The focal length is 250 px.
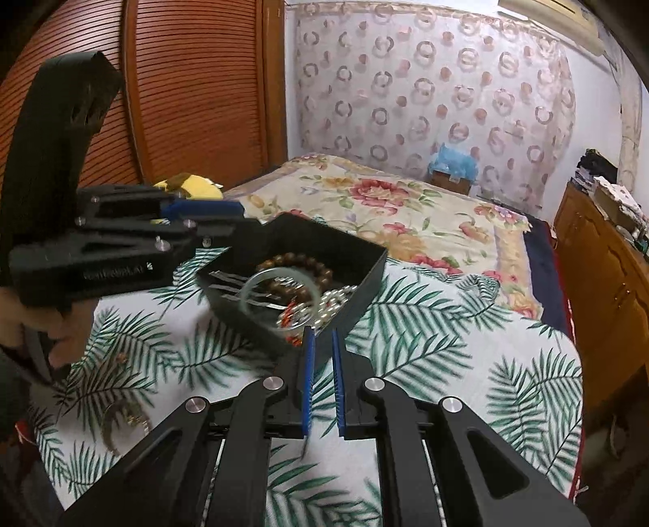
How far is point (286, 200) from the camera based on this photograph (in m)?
1.000

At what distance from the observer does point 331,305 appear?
22.2 centimetres

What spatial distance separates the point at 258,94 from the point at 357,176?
0.696m

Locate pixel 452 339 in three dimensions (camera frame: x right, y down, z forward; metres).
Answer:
(0.125, 0.063, 0.213)

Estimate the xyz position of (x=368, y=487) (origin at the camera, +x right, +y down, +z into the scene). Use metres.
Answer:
(0.031, 0.148, 0.125)

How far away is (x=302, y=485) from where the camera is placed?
12.7cm

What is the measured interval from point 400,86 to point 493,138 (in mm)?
803

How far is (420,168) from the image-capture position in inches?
70.89

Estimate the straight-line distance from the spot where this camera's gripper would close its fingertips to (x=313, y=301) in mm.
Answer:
96

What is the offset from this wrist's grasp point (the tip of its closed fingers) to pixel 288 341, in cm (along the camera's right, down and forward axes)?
(-2.3, 0.6, 2.6)

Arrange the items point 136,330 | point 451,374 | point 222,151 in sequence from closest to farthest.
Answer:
point 451,374 < point 136,330 < point 222,151

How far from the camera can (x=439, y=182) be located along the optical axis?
5.121ft

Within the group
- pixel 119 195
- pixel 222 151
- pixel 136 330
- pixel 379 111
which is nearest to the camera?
pixel 119 195

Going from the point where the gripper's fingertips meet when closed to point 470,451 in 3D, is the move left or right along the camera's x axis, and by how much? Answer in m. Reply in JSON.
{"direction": "right", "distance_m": 0.037}

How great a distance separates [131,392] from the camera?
0.167 m

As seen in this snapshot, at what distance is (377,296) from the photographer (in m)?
0.257

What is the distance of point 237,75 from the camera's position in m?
0.851

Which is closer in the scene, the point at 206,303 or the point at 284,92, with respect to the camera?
the point at 206,303

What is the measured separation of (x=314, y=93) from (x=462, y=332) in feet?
7.399

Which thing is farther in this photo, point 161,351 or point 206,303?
point 206,303

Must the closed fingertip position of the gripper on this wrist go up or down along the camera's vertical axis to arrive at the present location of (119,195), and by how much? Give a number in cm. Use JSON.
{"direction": "up", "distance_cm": 8.7}

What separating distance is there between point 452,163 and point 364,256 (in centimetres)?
182.4

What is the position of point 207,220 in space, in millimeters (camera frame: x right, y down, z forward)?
(-64, -30, 126)

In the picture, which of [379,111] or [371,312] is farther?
[379,111]

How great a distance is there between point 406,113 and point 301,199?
1300mm

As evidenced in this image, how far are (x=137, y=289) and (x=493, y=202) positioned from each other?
2159 millimetres

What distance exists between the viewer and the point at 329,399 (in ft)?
0.586
